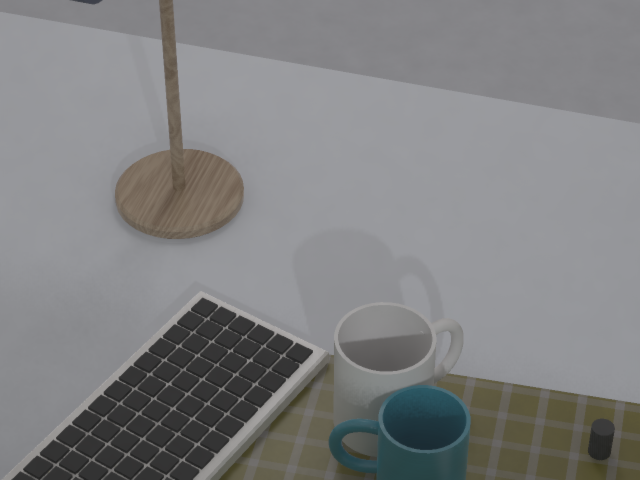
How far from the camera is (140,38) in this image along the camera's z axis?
1.751m

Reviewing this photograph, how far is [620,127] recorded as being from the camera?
5.386 ft

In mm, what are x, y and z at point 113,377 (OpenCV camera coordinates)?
(-164, 109, 1378)

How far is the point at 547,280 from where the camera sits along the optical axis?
1.483 metres

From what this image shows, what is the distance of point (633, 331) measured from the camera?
143.7 centimetres

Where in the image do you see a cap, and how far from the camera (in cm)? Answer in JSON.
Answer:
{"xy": [601, 439], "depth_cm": 131.6}

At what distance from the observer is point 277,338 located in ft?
4.615

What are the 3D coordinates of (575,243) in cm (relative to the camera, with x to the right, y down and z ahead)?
(22.4, 0.3, 151.9)

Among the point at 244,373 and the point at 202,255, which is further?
the point at 202,255

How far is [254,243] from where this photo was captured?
151.9 centimetres

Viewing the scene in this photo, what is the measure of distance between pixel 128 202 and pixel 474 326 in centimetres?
33.1

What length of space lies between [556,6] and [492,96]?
0.330 meters

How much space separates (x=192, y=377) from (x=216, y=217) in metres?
0.198

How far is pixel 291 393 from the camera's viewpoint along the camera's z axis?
4.493ft

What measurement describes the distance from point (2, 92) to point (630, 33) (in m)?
1.926

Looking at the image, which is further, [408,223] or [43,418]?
[408,223]

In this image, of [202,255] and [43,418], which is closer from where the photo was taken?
[43,418]

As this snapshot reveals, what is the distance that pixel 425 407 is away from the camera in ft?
4.258
